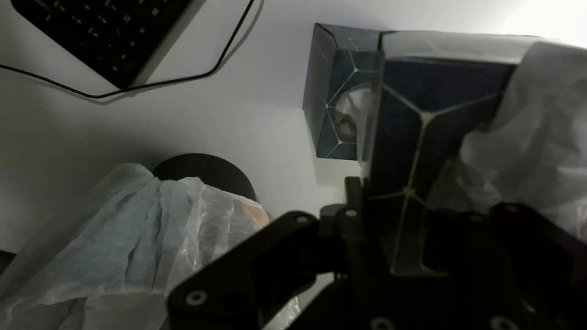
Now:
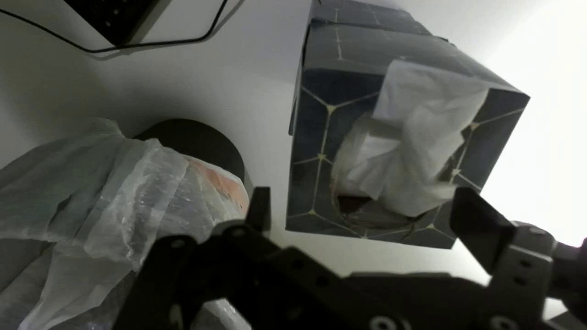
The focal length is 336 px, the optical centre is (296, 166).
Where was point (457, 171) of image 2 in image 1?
moved
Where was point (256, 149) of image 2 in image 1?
[264, 174]
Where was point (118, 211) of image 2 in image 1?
[189, 253]
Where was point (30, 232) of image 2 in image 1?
[107, 287]
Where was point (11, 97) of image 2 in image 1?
[3, 153]
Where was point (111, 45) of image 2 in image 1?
[116, 88]
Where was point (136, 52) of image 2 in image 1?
[141, 93]
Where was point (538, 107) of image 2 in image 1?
hidden
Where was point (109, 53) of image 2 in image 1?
[113, 97]
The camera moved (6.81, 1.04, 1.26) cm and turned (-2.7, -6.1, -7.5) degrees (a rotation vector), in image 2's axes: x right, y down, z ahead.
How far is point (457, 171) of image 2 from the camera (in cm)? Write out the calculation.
Same point in image 1: it moved, so can't triangulate
Depth ≈ 18.0 cm
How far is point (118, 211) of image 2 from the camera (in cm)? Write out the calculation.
Same point in image 1: (189, 253)
Lens distortion: small
With the camera's turn undone = (189, 253) rotated by (2.7, 6.1, 7.5) degrees = (219, 222)
Parallax in x = 219 - 118 = 101 px
Pixels from centre = 219 - 296 = -77 px
Depth = (focal length * move right - pixels from centre * move ahead) / parallax = (336 * 6.81 - (-77) * 1.26) / 101 = (2288.16 - (-97.02)) / 101 = 2385.18 / 101 = 23.6 cm
